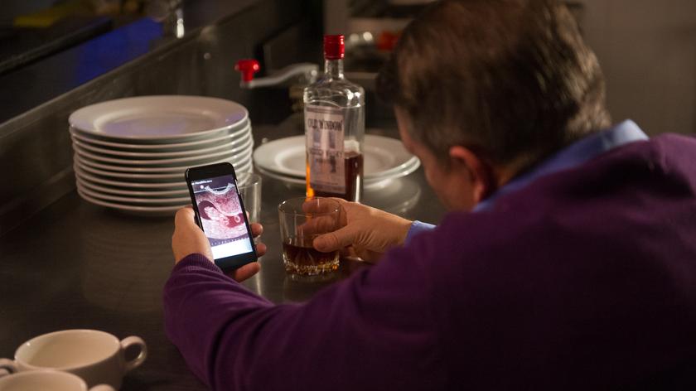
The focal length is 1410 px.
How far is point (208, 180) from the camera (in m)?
1.821
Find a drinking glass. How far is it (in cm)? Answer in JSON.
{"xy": [305, 232], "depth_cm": 184.6}
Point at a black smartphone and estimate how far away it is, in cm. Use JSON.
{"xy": [221, 214], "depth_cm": 181.0}
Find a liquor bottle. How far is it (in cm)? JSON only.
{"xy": [335, 129], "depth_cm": 198.4}
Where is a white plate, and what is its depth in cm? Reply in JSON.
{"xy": [159, 147], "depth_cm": 202.8}
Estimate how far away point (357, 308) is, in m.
1.433
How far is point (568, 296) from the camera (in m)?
1.376
